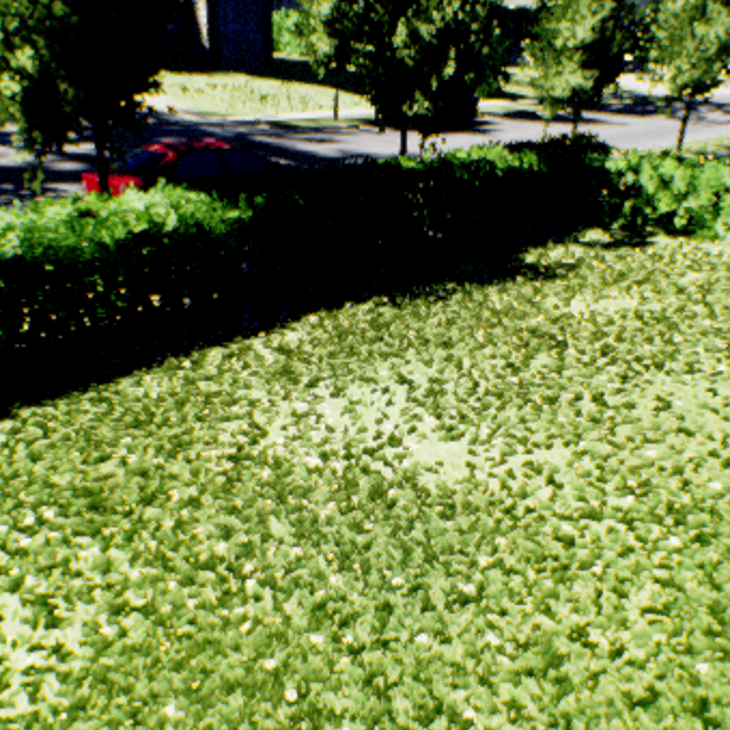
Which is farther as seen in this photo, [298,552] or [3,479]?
[3,479]

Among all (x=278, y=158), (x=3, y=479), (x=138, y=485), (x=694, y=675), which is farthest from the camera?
(x=278, y=158)

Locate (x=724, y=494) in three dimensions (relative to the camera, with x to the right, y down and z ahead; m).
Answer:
(2.76, 1.00, 5.16)

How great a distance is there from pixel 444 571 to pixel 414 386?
306 cm

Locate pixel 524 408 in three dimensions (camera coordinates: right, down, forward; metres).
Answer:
(1.59, 0.44, 6.77)

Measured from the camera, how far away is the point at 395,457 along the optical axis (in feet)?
20.2

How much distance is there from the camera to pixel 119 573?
4.89 metres

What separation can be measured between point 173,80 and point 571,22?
822 inches

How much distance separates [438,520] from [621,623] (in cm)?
158

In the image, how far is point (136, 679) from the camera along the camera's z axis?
397cm

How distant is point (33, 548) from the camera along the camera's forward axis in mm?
5133

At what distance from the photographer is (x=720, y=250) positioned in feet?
42.2

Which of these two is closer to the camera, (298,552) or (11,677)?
(11,677)

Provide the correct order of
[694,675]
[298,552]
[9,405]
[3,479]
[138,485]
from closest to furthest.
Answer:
[694,675], [298,552], [138,485], [3,479], [9,405]

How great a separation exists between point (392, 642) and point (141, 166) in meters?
11.1

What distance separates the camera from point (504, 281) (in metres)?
11.5

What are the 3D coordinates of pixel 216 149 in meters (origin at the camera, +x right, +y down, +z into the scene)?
(-2.82, -4.10, 13.47)

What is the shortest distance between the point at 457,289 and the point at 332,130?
17.7 meters

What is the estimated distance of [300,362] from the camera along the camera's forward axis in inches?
328

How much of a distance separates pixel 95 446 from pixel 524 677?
4.55 metres

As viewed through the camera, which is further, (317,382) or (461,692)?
(317,382)

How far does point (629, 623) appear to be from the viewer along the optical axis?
4.11 m

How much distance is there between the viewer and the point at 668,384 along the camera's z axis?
7384 mm
